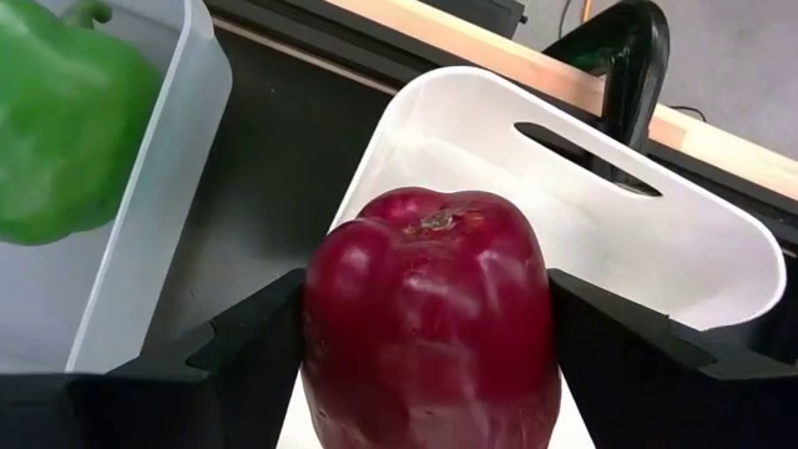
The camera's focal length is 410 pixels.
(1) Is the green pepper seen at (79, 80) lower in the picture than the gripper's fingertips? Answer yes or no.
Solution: No
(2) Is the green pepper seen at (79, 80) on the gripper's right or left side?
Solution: Left
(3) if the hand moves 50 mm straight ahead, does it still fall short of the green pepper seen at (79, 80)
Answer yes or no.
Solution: No
